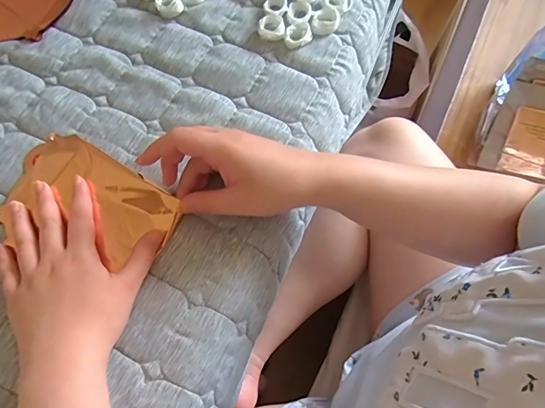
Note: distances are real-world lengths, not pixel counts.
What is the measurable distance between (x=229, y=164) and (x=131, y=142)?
13.8cm

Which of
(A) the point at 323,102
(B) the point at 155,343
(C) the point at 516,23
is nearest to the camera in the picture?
(B) the point at 155,343

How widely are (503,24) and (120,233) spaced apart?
953mm

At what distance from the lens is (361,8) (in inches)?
18.94

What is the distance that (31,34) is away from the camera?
0.46 m

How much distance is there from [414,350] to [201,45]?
1.213 ft

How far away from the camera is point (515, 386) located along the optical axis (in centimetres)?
23.0

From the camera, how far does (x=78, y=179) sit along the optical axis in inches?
15.06

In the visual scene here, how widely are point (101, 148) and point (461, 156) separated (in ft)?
2.25

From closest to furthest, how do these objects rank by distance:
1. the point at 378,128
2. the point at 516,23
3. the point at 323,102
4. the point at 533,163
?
1. the point at 323,102
2. the point at 378,128
3. the point at 533,163
4. the point at 516,23

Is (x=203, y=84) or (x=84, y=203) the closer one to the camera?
(x=84, y=203)

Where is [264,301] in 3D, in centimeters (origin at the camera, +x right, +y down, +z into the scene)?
(-0.8, 9.5, 40.1)

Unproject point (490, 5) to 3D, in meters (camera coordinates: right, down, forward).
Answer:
(0.482, -0.440, 0.931)

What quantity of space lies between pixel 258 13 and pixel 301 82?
0.11 meters

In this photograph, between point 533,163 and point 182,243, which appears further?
point 533,163

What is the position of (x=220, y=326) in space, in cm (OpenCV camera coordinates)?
(-4.5, 10.5, 35.3)

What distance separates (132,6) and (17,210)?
0.27m

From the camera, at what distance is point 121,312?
324 millimetres

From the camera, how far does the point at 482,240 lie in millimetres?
380

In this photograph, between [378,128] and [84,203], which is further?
[378,128]

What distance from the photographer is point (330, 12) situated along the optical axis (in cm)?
46.2

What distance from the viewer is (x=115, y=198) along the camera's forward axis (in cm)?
38.2

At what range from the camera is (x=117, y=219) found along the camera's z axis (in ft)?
1.24
